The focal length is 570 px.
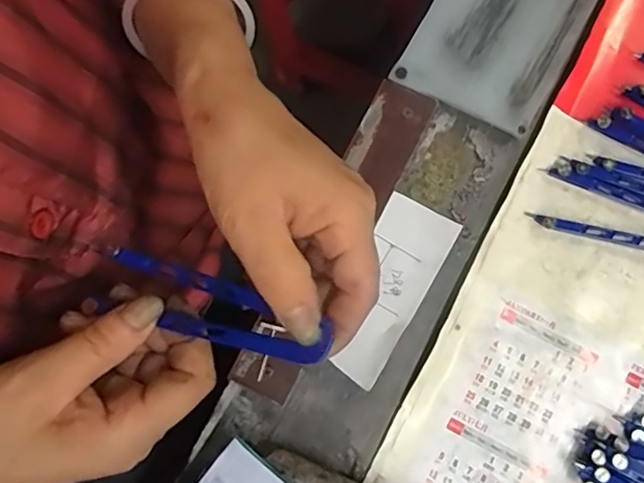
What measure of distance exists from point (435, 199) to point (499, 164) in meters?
0.05

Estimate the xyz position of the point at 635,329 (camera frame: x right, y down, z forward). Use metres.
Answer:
(0.188, 0.053, 0.321)

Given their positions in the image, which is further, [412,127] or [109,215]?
[412,127]

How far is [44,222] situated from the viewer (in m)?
0.28

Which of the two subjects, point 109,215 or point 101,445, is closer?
point 101,445

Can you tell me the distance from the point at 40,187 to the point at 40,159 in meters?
0.01

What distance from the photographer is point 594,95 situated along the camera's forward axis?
1.114ft

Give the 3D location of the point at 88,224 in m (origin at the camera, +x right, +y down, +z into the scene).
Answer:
(-0.115, -0.010, 0.315)

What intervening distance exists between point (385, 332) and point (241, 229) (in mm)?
136

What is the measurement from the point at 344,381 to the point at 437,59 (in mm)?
205

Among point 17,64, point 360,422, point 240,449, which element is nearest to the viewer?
point 17,64

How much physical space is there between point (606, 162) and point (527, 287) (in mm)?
91

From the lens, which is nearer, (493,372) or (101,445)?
(101,445)

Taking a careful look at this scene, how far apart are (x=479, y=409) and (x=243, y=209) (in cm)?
18.8

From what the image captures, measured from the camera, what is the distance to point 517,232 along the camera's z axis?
33.7cm

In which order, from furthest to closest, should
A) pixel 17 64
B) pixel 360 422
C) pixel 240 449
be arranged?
pixel 360 422, pixel 240 449, pixel 17 64

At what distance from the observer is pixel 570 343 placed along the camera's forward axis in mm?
325

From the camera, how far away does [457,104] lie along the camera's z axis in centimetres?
34.8

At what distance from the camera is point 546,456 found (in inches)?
12.59

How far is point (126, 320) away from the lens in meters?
0.27

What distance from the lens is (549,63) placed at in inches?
13.36

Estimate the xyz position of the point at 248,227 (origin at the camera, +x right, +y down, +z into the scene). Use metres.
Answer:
(-0.027, -0.006, 0.240)

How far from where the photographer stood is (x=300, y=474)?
320mm
